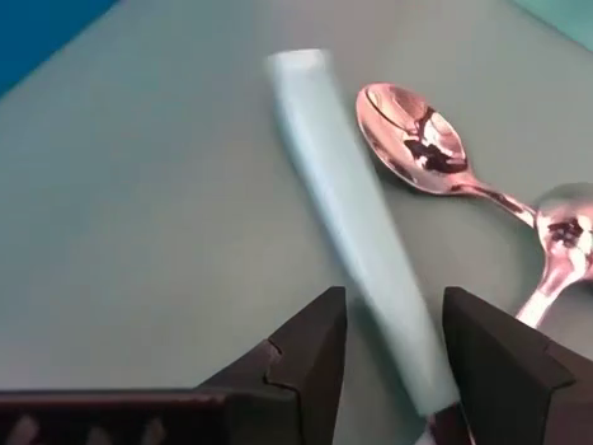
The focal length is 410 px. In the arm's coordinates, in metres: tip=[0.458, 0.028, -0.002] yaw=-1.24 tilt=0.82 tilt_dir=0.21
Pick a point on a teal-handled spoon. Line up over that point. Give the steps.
Teal-handled spoon: at (343, 218)
Spot straight below the gripper: (396, 304)
Offset right in the image ≈ -0.015 m
Offset up in the image ≈ 0.020 m
Image right, in the arm's axes = (cos(yaw), sin(yaw)) = (cos(-1.24), sin(-1.24)) = (0.325, -0.946)
Image up, in the arm's axes = (-sin(yaw), cos(yaw)) = (0.946, 0.325)
Move = offset right · image right + offset up · image up = -0.015 · (0.325, -0.946) + 0.020 · (0.946, 0.325) = (0.014, 0.021) m
Target = tip + move = (0.458, 0.028) + (0.014, 0.021) = (0.472, 0.049) m
Length of the move = √(0.014² + 0.021²) = 0.025 m
Already lined up (within 0.02 m)? 0.025 ≥ 0.02, so no
